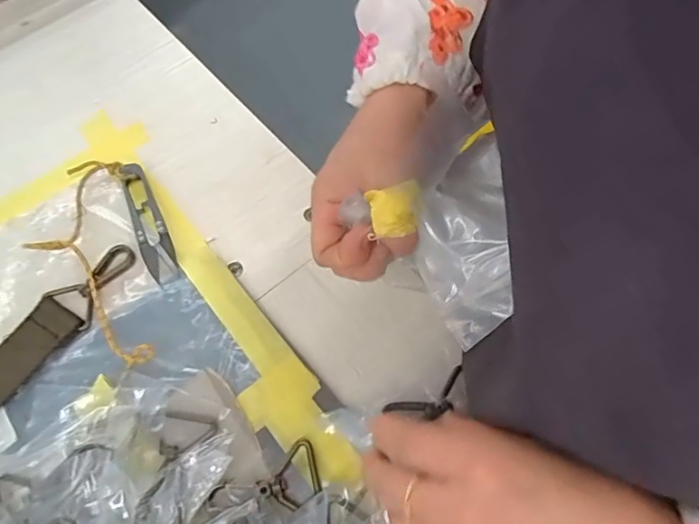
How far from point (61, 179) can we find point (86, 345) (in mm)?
142

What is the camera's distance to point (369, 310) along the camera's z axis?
0.344 metres

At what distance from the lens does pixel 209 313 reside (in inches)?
13.42

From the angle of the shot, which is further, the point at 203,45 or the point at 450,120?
the point at 203,45

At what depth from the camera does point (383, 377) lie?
320mm

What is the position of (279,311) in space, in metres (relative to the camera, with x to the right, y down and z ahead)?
(-0.046, 0.033, 0.348)

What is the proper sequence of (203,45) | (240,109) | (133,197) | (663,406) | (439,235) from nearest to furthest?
(663,406)
(439,235)
(133,197)
(240,109)
(203,45)

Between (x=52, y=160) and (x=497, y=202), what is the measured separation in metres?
0.342

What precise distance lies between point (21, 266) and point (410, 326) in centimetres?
27.2

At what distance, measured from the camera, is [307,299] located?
1.150 ft

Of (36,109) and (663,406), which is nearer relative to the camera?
(663,406)

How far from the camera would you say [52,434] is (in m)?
0.299

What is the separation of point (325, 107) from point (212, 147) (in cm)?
190.5

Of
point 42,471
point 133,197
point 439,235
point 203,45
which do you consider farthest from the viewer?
point 203,45

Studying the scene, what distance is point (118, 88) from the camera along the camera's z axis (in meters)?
0.444

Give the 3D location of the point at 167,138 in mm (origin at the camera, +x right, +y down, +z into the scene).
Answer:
(-144, -98, 415)

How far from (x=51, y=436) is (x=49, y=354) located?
0.056 metres

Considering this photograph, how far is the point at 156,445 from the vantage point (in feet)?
0.983

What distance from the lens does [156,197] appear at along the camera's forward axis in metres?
0.384

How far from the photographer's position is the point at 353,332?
338 mm

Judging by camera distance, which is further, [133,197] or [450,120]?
[133,197]

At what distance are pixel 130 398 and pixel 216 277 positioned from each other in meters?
0.092

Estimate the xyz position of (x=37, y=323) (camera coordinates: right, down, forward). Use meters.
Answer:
(-0.203, 0.040, 0.342)
